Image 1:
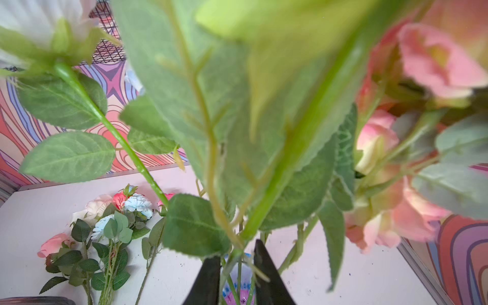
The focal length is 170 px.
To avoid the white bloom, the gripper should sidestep right.
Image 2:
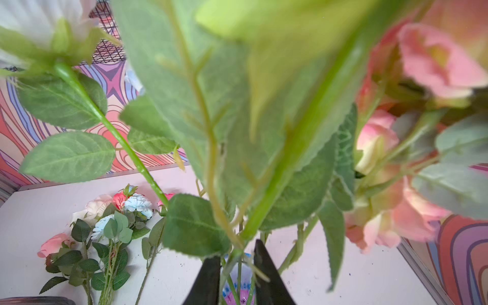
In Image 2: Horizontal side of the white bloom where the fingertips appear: right
